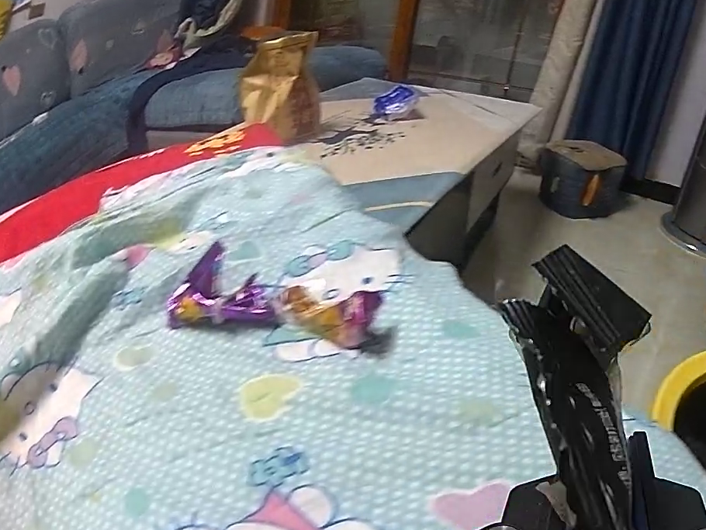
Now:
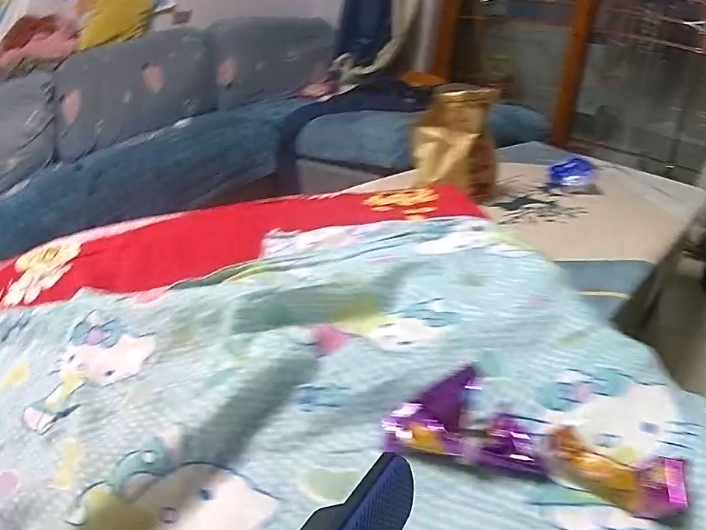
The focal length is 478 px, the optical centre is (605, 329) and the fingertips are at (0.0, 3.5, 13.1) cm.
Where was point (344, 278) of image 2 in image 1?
[152, 209]
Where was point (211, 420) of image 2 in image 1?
[54, 328]
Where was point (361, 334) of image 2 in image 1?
[160, 246]
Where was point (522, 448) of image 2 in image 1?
[258, 303]
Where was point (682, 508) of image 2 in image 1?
[374, 335]
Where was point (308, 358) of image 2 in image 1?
[121, 271]
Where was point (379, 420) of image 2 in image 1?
[167, 305]
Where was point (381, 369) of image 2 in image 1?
[169, 267]
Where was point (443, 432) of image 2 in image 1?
[201, 299]
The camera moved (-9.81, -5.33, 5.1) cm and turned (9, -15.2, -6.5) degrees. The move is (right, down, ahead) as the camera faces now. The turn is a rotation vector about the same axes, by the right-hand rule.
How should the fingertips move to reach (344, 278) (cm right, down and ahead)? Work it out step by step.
Same point in image 1: (152, 209)
Lens distortion: too large to triangulate
Depth by eye ~ 29.4 cm
Right of the camera ~ -18.1 cm
Down from the camera ~ -3.5 cm
From the fingertips = (right, down, depth) - fingertips = (-18.1, -3.5, 29.4) - (0.0, 3.5, 13.1) = (-18.1, -7.0, 16.3) cm
If I closed now, would that point be between the fingertips? no
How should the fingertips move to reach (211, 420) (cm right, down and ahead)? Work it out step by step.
Same point in image 1: (54, 328)
Lens distortion: too large to triangulate
Depth by eye ~ 16.9 cm
Right of the camera ~ -19.1 cm
Down from the camera ~ 4.5 cm
From the fingertips = (right, down, depth) - fingertips = (-19.1, 4.5, 16.9) - (0.0, 3.5, 13.1) = (-19.1, 1.0, 3.8) cm
If I closed now, would that point be between the fingertips? no
